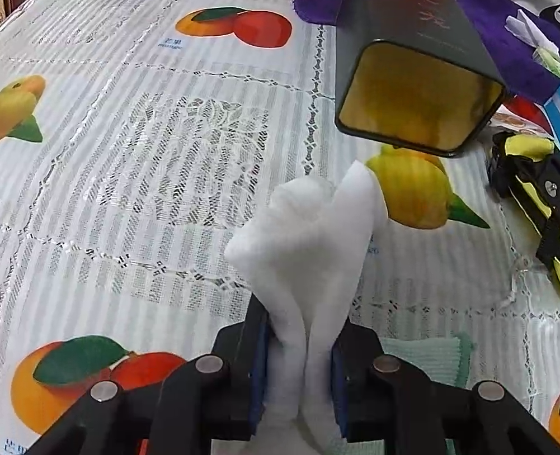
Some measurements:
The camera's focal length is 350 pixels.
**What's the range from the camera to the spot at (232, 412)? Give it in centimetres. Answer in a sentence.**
In camera coordinates, the spot at (232, 412) has a depth of 6.6 centimetres.

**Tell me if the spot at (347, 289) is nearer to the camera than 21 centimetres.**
yes

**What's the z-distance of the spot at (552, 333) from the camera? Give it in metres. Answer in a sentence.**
The depth of the spot at (552, 333) is 0.138 metres.

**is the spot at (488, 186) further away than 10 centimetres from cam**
yes

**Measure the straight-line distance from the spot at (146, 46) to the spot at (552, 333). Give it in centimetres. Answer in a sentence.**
The actual distance between the spot at (146, 46) and the spot at (552, 333) is close to 30.2 centimetres.

